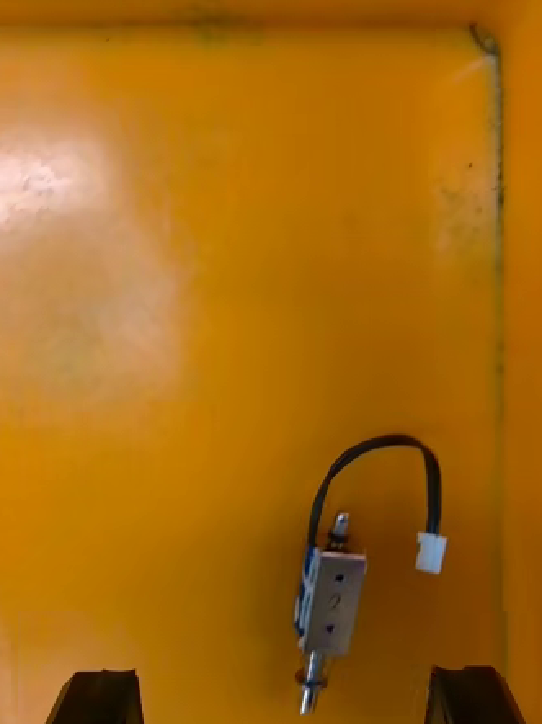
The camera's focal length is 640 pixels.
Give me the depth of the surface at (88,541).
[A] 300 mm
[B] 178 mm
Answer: B
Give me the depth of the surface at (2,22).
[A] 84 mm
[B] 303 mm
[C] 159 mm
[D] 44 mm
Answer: C
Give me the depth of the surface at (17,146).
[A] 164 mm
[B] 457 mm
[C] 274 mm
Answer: A
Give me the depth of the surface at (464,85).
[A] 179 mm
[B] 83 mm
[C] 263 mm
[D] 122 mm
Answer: A
